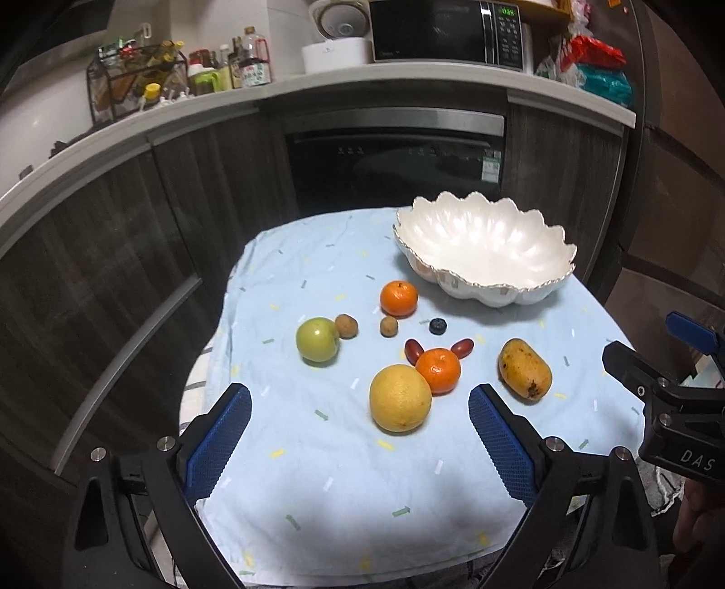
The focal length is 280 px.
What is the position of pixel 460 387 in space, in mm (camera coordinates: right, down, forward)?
(102, 81, 261)

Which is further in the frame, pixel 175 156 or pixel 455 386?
pixel 175 156

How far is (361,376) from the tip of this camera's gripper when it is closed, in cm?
15.9

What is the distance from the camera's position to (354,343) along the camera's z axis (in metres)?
0.320

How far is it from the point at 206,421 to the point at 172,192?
57.1 cm

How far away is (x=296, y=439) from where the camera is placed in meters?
0.234

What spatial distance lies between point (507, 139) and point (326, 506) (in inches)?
28.70

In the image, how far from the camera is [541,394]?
216 mm

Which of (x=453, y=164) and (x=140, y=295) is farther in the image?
(x=453, y=164)

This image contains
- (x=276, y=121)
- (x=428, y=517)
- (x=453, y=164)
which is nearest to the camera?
(x=428, y=517)

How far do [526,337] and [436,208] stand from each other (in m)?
0.280

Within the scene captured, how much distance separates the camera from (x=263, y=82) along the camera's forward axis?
1.961ft

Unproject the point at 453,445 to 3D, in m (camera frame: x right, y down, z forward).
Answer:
(0.084, 0.122, 0.216)

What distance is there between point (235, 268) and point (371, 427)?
36.1cm

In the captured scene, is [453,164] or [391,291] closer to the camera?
[391,291]

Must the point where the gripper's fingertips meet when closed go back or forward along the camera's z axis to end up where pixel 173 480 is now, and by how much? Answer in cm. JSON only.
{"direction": "back", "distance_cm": 8.1}

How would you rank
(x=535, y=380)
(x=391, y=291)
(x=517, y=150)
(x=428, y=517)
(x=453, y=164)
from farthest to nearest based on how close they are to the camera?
(x=453, y=164)
(x=517, y=150)
(x=391, y=291)
(x=535, y=380)
(x=428, y=517)

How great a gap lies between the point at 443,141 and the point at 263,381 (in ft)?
2.058

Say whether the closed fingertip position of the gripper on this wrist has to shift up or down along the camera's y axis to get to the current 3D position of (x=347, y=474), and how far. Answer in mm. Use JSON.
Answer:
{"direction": "down", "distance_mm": 106}

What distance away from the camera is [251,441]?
9.10 inches

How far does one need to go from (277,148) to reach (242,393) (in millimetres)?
807

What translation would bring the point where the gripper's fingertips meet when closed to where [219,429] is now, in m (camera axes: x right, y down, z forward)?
(-0.046, 0.005, -0.053)

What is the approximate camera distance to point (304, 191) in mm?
788

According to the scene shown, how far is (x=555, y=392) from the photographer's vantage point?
234 millimetres

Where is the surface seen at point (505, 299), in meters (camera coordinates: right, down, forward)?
(0.166, -0.009, 0.286)

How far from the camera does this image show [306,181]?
75.9 centimetres

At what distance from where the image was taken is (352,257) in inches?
17.67
